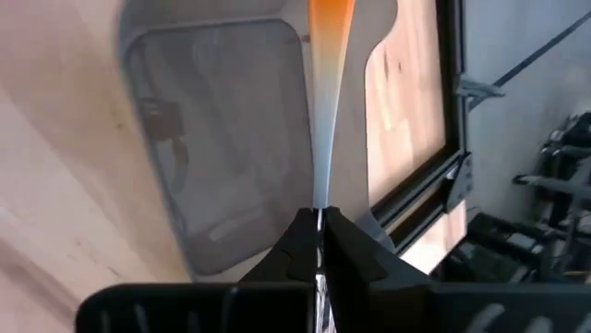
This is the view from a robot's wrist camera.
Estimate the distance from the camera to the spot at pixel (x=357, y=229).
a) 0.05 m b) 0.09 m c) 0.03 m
b
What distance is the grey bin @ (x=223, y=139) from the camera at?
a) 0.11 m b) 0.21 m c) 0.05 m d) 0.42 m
b
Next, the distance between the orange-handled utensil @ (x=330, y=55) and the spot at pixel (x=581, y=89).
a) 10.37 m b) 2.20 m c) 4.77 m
c
